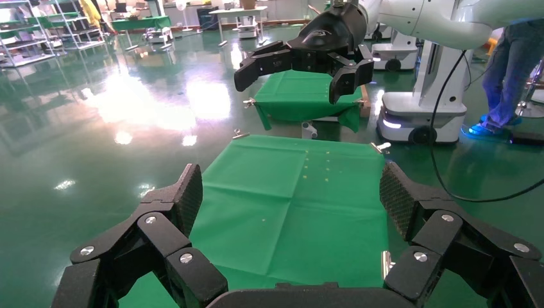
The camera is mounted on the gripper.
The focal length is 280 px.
point (229, 117) camera distance ... 3.00 metres
closer one (point (32, 177), point (251, 276)) ... Point (251, 276)
point (474, 181) depth from viewpoint ... 1.83 metres
depth to point (280, 108) ... 1.54 metres
point (140, 183) depth (from camera) ... 2.08 metres
sensor-to-point (33, 113) distance ... 3.18 metres
est. distance point (33, 113) to point (251, 276) ... 3.80 metres
